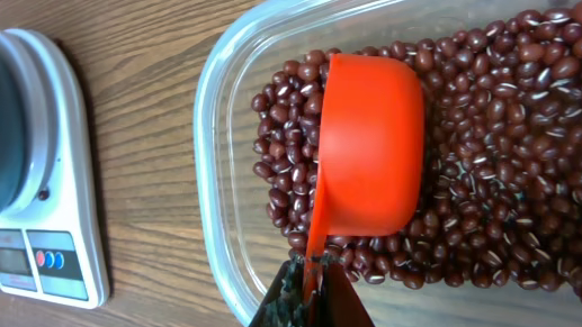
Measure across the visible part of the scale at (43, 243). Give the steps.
True size: about 21.6 cm
Edges: (15, 30), (51, 302)
Size in the image = sqrt((51 - 15)^2 + (302 - 30)^2) = 274 px
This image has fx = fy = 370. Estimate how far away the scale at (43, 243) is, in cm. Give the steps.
Distance from the camera = focal length * true size / size in the image = 370 * 21.6 / 274 = 29.2 cm
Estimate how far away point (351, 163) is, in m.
0.11
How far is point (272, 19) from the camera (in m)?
0.11
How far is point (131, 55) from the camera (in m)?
0.26
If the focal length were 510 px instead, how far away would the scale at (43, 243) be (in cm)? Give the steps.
Distance from the camera = focal length * true size / size in the image = 510 * 21.6 / 274 = 40.2 cm
